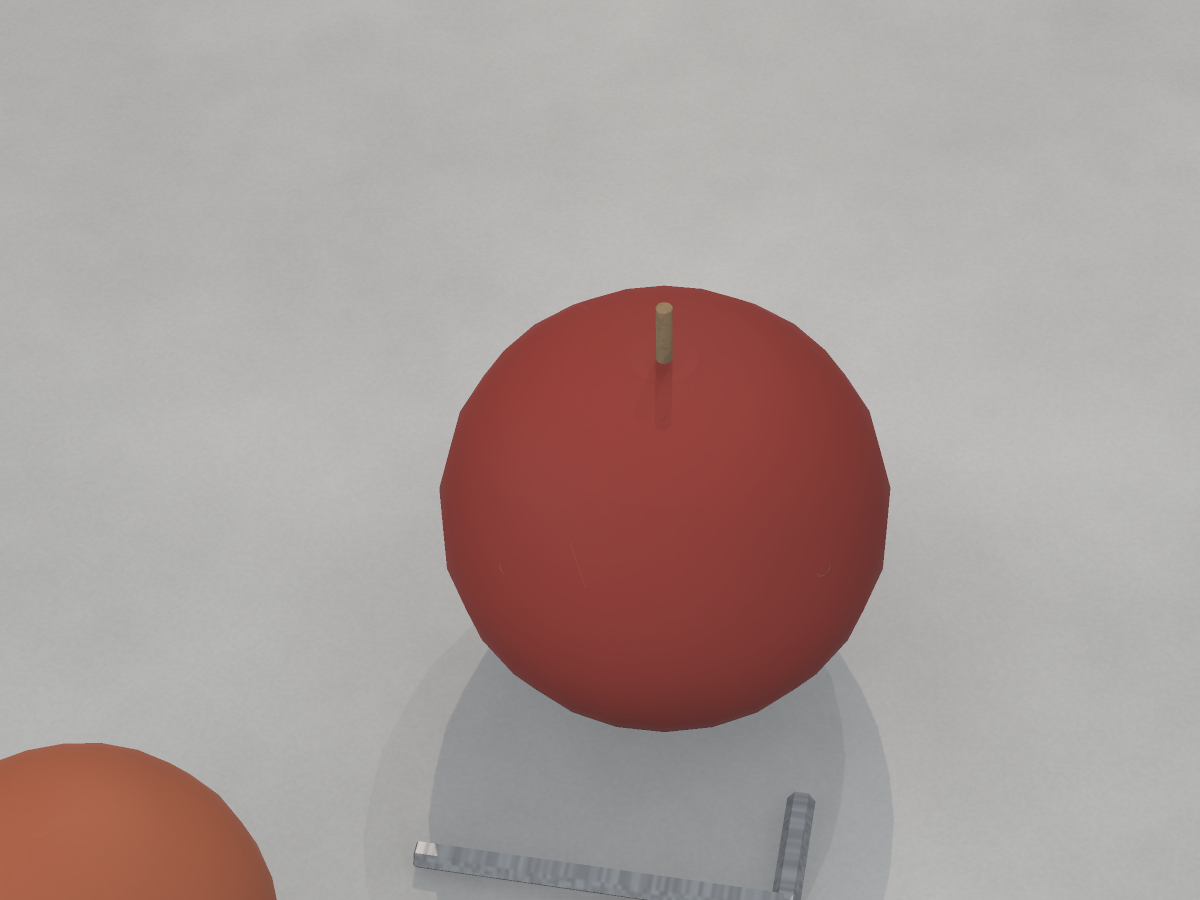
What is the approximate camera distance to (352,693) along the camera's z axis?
0.407 m

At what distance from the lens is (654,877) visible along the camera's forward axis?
37.6cm

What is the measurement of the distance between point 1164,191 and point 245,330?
0.185 m

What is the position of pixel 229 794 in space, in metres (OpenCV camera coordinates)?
(-0.059, 0.055, 0.394)

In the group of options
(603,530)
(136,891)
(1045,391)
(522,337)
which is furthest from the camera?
(1045,391)

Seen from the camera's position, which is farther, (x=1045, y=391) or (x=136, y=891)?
(x=1045, y=391)

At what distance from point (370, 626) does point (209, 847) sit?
9.2 cm

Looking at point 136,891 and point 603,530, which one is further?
point 603,530

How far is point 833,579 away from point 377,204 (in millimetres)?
165

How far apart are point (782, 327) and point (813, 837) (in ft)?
0.263

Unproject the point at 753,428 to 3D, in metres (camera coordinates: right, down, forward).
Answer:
(0.023, -0.003, 0.361)

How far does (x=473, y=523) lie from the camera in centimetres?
37.0

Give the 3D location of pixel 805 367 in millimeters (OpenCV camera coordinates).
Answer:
(31, -13, 373)

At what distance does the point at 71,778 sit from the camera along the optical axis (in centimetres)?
32.8

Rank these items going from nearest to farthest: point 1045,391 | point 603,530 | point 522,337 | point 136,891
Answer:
1. point 136,891
2. point 603,530
3. point 522,337
4. point 1045,391

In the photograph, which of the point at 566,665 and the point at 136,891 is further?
the point at 566,665

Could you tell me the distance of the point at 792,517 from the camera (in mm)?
360

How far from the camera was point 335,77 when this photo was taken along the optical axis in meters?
0.524

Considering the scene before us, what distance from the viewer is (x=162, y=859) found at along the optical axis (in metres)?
0.323

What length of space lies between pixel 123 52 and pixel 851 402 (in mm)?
224

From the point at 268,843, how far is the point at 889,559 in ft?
0.386

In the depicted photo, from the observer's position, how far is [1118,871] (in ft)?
1.247

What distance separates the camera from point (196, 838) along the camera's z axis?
32.8 cm
